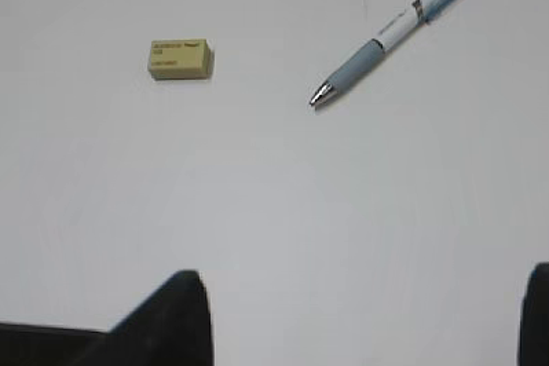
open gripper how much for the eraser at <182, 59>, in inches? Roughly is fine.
1 in.

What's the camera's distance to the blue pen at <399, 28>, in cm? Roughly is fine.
39 cm.

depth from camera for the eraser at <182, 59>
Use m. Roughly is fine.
0.39 m.

